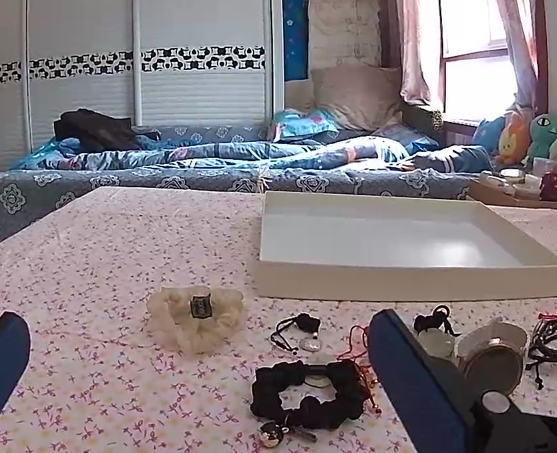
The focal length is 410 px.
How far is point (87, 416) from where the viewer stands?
0.647 ft

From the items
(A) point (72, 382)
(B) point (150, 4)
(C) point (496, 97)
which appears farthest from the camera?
(B) point (150, 4)

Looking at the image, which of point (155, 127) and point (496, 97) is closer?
point (496, 97)

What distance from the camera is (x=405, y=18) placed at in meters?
2.257

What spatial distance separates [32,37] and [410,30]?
9.091ft

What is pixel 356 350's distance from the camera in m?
0.287

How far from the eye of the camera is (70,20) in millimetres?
2551

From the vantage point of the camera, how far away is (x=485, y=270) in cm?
35.0

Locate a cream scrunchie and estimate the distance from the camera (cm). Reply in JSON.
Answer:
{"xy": [194, 317], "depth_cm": 29.4}

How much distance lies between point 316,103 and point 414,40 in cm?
90.5

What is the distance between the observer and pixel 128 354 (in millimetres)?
260

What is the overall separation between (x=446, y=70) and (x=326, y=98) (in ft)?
2.917

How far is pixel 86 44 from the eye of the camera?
8.624 ft

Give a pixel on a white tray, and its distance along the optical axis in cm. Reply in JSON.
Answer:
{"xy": [403, 279], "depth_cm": 35.1}

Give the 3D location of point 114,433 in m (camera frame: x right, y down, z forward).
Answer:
(-0.083, 0.114, 0.190)

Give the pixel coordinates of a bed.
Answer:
[263, 162]

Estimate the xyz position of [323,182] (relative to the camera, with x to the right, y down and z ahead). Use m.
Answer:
(0.112, -0.107, 1.020)

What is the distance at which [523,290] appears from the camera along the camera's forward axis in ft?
1.177

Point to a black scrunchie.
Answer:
[307,392]

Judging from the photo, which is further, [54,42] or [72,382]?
[54,42]

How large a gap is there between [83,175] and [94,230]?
1.869 feet
